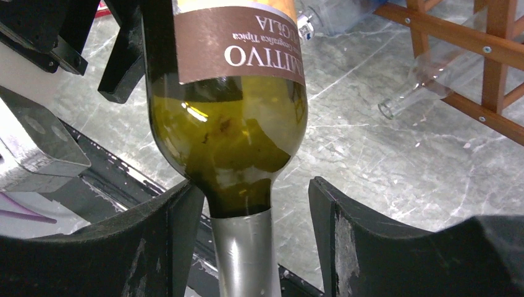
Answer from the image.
Horizontally speaking, is the rack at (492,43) right of the tool tip?
Options: Yes | No
Answer:
Yes
how far sideways is the bottle at (228,100) from the tool tip
A rough figure will do.
Answer:
9 mm left
By how much should the gripper move forward to bring its tips level with the rack?
Options: 77 mm | 161 mm
Answer:
161 mm
